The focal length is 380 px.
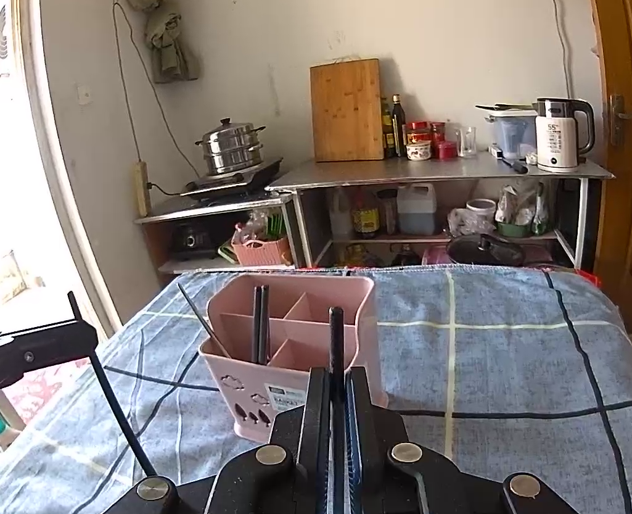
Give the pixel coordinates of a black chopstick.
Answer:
[119,412]

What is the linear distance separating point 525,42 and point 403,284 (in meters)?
1.348

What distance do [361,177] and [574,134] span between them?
0.740 m

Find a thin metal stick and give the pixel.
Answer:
(197, 313)

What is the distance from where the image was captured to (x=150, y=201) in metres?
1.569

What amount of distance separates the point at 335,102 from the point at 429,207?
0.600 metres

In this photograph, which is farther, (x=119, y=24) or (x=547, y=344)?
(x=119, y=24)

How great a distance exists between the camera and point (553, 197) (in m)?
1.359

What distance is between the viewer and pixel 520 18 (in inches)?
46.21

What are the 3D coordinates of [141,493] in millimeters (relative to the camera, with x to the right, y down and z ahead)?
(-37, 47, 61)

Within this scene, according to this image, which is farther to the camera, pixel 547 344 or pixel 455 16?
pixel 455 16

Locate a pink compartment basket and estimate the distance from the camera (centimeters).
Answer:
(243, 400), 33.0 centimeters

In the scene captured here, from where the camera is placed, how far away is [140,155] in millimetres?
1524

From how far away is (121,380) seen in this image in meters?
0.469

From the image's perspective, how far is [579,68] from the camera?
3.836 ft

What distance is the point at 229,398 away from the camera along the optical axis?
1.116ft

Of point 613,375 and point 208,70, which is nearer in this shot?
point 613,375

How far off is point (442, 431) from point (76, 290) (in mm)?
1574

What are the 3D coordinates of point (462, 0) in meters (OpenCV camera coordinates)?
(0.585, -1.078, 1.222)

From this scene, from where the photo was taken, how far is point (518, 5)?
115.1cm
